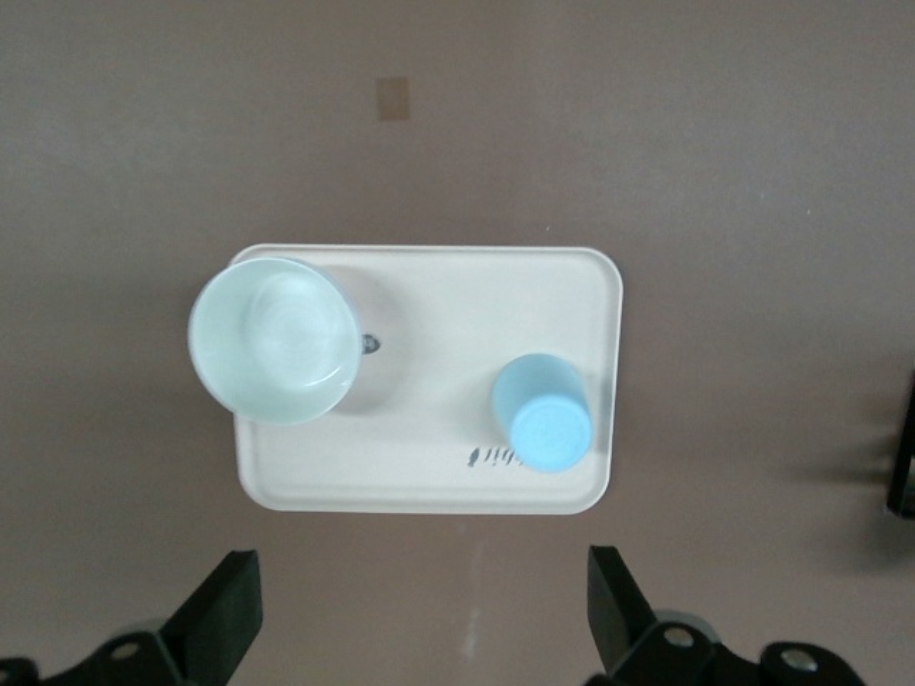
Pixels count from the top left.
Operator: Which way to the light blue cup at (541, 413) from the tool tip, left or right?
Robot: Right.
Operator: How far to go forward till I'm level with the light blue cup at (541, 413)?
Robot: 19.7 cm.
